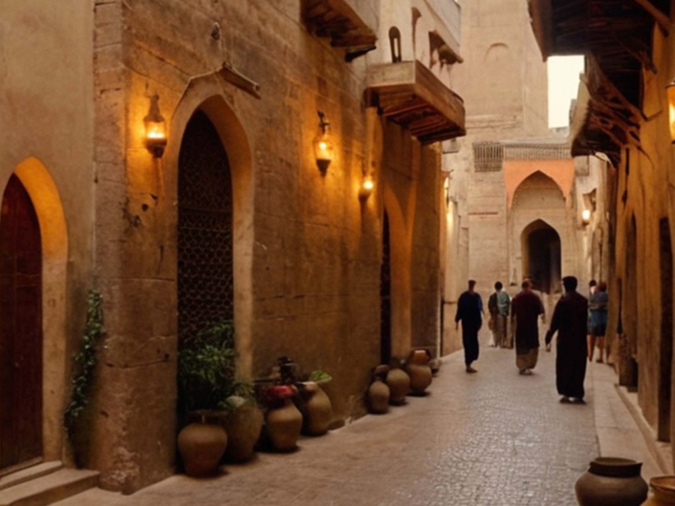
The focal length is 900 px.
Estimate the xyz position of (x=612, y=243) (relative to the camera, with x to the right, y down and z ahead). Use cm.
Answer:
(519, -17, 1786)

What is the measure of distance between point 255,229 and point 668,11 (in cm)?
440

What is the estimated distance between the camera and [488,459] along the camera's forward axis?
892 cm

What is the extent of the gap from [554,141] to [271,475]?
26884 millimetres

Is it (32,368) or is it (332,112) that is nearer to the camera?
(32,368)

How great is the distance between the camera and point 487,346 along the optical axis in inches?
970

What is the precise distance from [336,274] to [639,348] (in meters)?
3.90

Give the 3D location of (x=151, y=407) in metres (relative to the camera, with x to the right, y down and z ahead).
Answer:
(-1.59, 1.32, 7.52)

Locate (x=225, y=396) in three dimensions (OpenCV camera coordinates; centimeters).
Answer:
(-106, 136, 841)

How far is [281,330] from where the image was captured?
10.3 metres

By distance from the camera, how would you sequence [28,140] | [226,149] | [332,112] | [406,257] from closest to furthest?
[28,140], [226,149], [332,112], [406,257]

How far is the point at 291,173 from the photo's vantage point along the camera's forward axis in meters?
10.6

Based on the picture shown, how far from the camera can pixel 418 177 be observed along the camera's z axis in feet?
56.0

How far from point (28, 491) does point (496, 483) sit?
154 inches

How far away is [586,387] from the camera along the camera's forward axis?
14783 millimetres

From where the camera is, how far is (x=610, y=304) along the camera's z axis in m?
17.9

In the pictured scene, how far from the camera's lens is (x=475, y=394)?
1415 centimetres

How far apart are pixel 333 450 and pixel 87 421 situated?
311 cm

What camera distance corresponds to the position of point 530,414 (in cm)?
1187

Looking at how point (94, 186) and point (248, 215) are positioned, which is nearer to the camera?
point (94, 186)

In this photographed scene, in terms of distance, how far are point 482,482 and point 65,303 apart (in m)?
3.86

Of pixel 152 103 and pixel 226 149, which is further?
pixel 226 149

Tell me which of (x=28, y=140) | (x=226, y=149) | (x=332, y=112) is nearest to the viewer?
(x=28, y=140)
